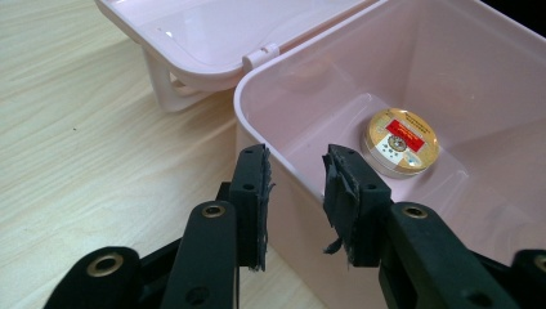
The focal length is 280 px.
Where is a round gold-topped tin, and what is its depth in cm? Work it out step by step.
Position in the image: (398, 143)
Edge pixels: (372, 118), (424, 170)
Size in pixels = sqrt((424 - 372)^2 + (170 - 118)^2) = 74 px
True size: about 6.7 cm
Depth = focal length * true size / size in pixels = 280 * 6.7 / 74 = 25.4 cm
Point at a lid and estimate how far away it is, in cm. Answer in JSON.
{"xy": [197, 34], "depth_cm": 19.9}
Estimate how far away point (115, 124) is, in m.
0.258
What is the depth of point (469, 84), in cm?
24.3
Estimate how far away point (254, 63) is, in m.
0.143
